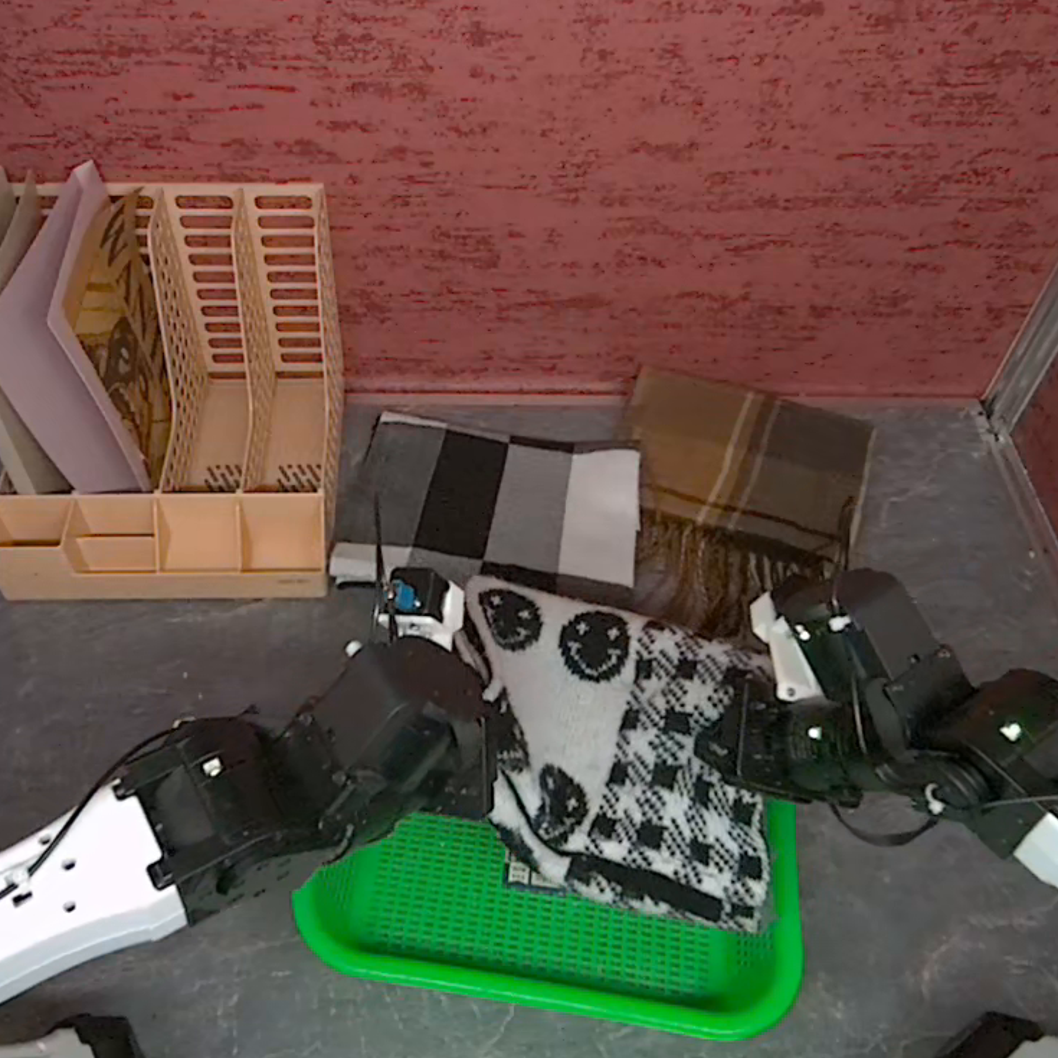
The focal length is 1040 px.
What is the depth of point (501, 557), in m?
1.078
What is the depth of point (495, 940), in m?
0.841
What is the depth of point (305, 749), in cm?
52.5
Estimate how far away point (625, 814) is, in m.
0.748
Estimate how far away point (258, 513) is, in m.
1.025
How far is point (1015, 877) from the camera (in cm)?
88.5
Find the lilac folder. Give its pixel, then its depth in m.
(74, 432), 1.012 m
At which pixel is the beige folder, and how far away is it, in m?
(23, 468), 0.993 m
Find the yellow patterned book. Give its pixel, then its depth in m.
(112, 321), 1.012 m
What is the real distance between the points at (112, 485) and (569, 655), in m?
0.493
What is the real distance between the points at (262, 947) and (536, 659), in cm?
32.2
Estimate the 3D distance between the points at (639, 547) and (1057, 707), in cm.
57.3
